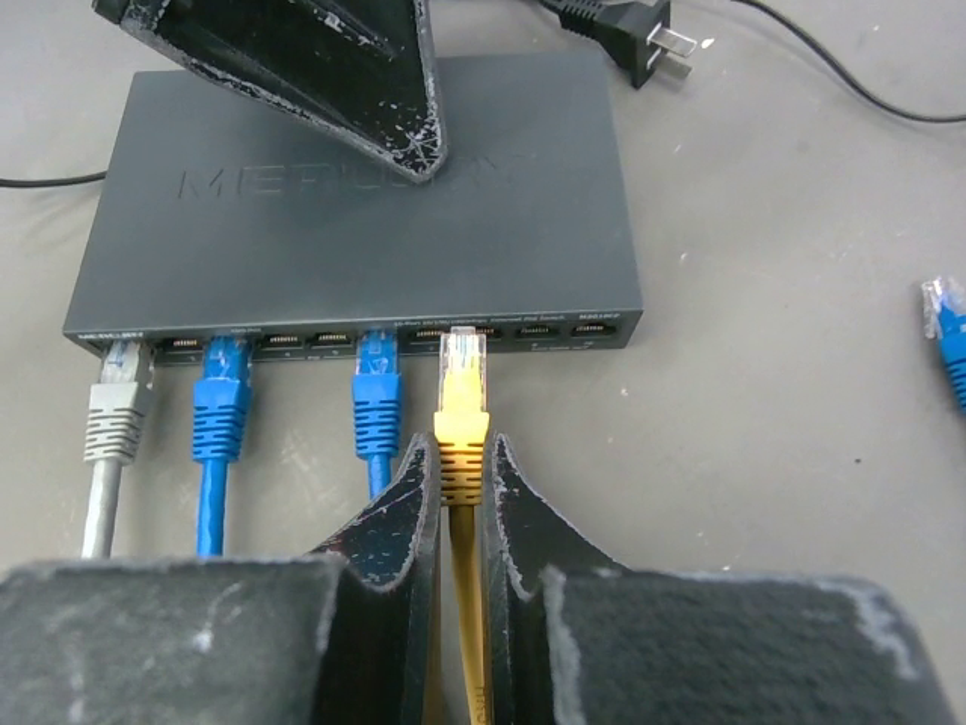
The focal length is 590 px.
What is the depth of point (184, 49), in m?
0.123
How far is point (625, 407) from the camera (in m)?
0.175
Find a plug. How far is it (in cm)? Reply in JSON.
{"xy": [636, 33], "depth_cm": 20.6}
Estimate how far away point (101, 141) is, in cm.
22.3
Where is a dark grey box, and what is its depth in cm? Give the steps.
Pixel: (243, 222)
Edge pixels: (96, 218), (624, 198)
Size in pixels = √((624 − 96)² + (218 − 198)²) = 528 px
Real size ≈ 15.8 cm
Depth = focal length × real size ÷ size in pixels = 590 × 15.8 ÷ 528 = 17.7 cm
